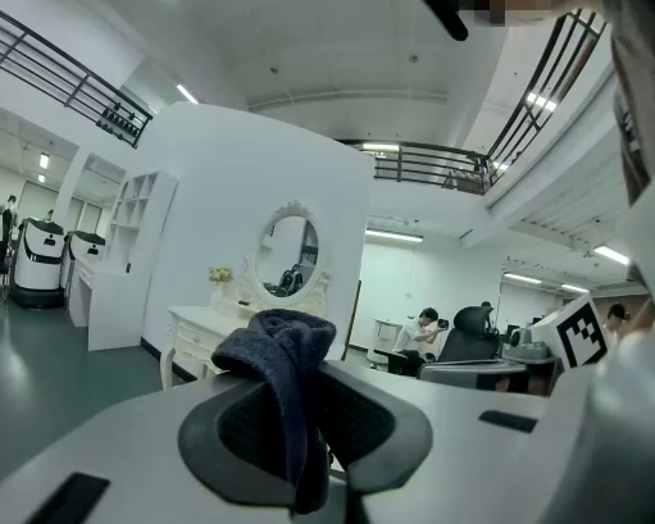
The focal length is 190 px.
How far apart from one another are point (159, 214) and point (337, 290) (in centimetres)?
201.5

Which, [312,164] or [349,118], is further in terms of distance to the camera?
[349,118]

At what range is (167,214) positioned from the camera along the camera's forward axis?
65.93 inches

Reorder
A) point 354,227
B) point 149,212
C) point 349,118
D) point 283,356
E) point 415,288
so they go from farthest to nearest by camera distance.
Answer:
1. point 349,118
2. point 415,288
3. point 149,212
4. point 354,227
5. point 283,356

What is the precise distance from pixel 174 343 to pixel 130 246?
4.894ft

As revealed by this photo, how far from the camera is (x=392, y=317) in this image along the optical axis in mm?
3861

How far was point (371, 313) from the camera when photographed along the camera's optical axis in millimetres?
3963

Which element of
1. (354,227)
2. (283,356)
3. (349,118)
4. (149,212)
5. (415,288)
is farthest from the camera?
(349,118)

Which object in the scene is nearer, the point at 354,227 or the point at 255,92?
the point at 354,227

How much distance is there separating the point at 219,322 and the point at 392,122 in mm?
5580

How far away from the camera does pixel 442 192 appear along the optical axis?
3019 millimetres

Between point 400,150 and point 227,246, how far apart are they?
366.4 centimetres

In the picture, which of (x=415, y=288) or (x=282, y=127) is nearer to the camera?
(x=282, y=127)

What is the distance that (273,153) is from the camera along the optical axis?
4.957 feet

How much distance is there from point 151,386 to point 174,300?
792 mm

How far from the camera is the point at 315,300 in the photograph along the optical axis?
1182 millimetres

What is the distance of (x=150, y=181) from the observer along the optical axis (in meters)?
1.514

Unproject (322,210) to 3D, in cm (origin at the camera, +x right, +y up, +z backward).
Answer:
(-3.2, 35.7, -132.2)

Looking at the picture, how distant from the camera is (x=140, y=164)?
6.673 feet

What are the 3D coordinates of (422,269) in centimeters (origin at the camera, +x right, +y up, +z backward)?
(200.8, -15.2, -396.5)

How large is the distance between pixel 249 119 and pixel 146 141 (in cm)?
240.5

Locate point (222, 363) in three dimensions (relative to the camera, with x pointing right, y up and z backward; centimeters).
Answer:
(-5.0, -5.0, -7.9)

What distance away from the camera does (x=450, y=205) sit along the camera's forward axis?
302.3cm
